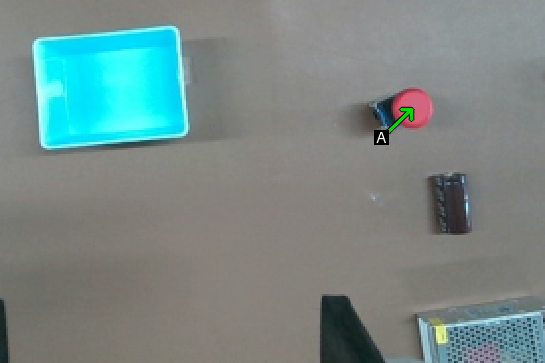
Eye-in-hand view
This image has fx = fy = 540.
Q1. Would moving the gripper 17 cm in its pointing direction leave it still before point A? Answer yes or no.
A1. Yes.

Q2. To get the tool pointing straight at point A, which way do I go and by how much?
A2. 20.8 cm right, 3.2 cm up.

